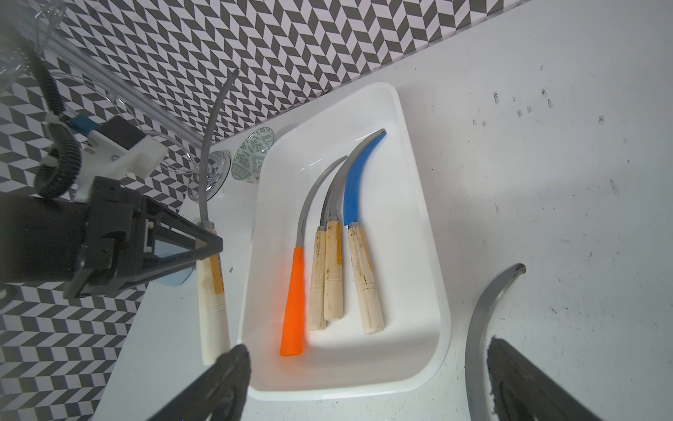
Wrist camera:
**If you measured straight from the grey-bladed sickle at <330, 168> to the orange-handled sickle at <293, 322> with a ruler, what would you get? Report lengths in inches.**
9.2 in

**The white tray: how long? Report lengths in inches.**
14.2 in

